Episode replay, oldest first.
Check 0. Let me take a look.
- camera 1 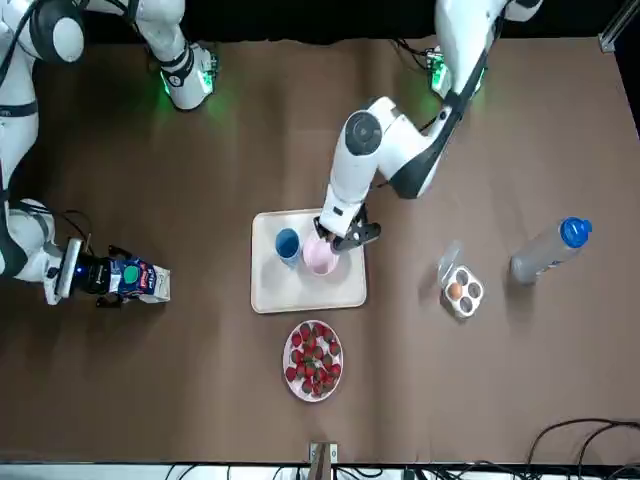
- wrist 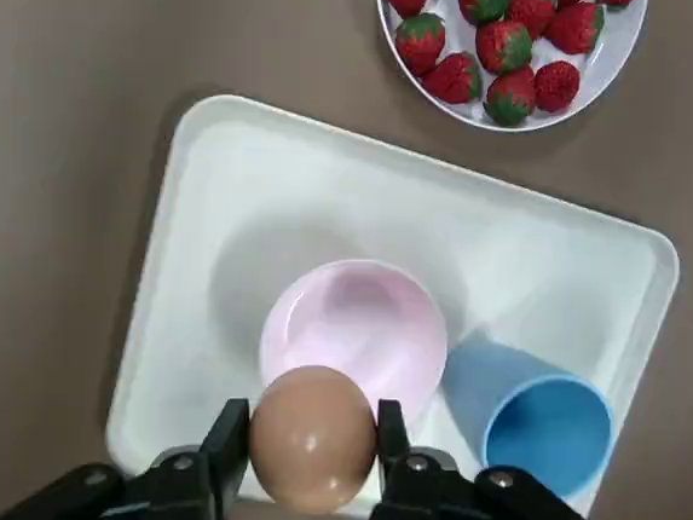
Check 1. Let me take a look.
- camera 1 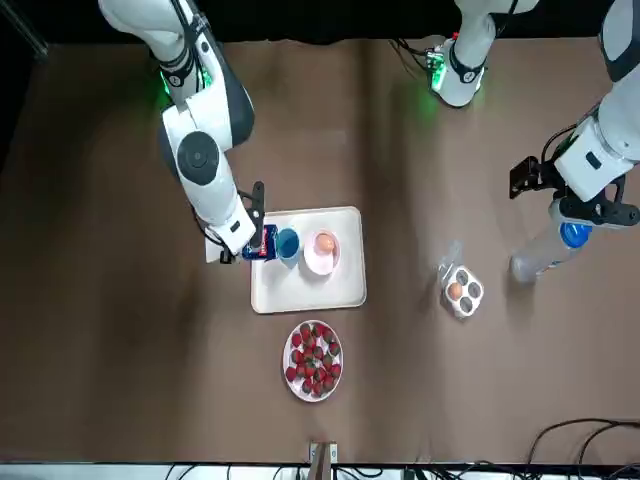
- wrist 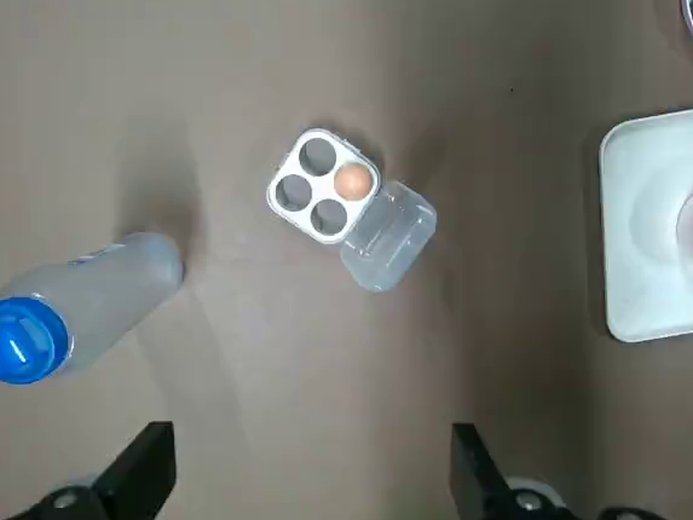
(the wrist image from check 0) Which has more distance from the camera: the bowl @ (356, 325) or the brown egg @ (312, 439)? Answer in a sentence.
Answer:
It's the bowl.
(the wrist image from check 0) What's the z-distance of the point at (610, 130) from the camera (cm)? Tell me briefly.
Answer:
Somewhere near 34.7 centimetres.
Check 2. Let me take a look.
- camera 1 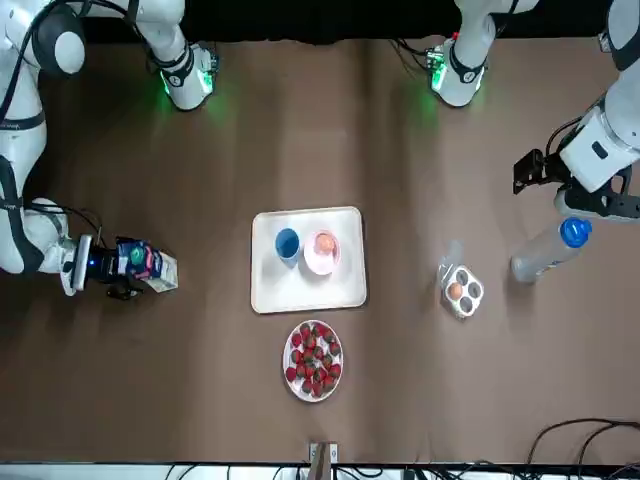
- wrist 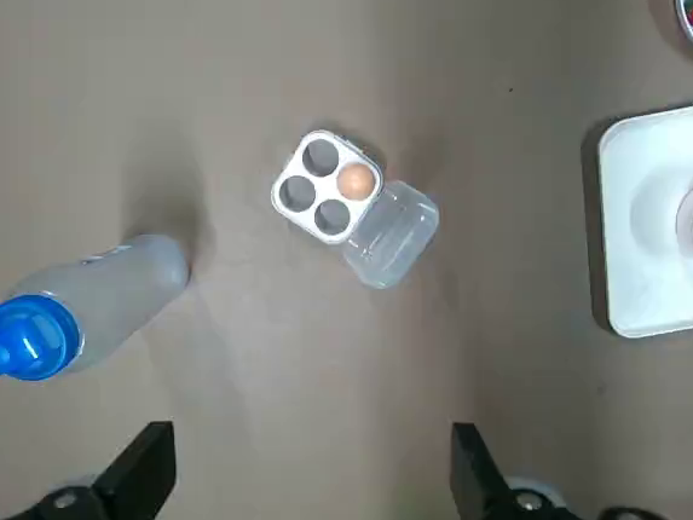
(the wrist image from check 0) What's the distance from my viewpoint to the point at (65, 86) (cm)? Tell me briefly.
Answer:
29.2 centimetres, roughly.
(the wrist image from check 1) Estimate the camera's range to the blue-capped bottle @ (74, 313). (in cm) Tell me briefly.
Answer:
Close to 34.6 centimetres.
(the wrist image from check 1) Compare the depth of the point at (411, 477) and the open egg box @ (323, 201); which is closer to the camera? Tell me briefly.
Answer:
Going with the open egg box @ (323, 201).
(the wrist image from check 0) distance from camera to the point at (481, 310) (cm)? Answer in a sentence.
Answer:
It's roughly 34.6 centimetres from the lens.
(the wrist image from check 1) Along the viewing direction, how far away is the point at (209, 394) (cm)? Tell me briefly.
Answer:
59.6 centimetres.
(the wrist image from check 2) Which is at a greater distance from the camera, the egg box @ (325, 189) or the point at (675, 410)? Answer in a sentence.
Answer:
The point at (675, 410) is the more distant one.
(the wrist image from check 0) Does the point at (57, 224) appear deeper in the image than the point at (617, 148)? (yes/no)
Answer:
No
